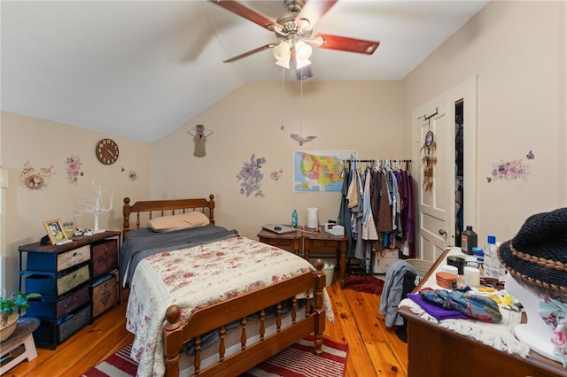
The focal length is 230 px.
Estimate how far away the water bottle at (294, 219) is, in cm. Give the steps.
Endpoints: (294, 209), (294, 227)
True size ≈ 25.8 cm
Size in pixels = 227 − 209 = 18 px
Depth = focal length × true size ÷ size in pixels = 230 × 25.8 ÷ 18 = 329.7 cm
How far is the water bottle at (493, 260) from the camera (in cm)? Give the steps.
Endpoints: (492, 235), (495, 278)
True size ≈ 25.3 cm
Size in pixels = √((495 − 492)² + (278 − 235)²) = 43 px
Depth = focal length × true size ÷ size in pixels = 230 × 25.3 ÷ 43 = 135.3 cm
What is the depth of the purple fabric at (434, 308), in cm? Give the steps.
Endpoints: (409, 293), (466, 319)
True size ≈ 24.6 cm
Size in pixels = √((466 − 409)² + (319 − 293)²) = 63 px
Depth = focal length × true size ÷ size in pixels = 230 × 24.6 ÷ 63 = 89.8 cm
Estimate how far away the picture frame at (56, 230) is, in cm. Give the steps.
Endpoints: (51, 219), (61, 243)
True size ≈ 21.6 cm
Size in pixels = √((61 − 51)² + (243 − 219)²) = 26 px
Depth = focal length × true size ÷ size in pixels = 230 × 21.6 ÷ 26 = 191.1 cm
